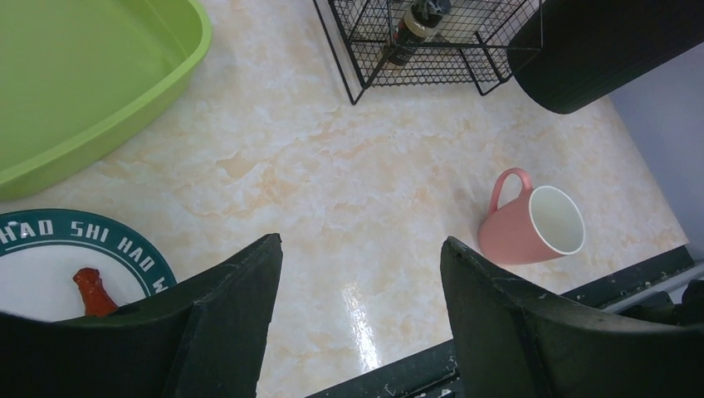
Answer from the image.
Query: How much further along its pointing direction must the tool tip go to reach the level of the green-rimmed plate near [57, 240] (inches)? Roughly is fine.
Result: 3 in
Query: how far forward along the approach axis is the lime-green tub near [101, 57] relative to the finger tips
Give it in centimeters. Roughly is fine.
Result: 27 cm
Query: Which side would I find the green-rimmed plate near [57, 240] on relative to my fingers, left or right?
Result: left
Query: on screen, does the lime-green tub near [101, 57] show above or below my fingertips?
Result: above
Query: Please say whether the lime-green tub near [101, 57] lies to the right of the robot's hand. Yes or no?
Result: no
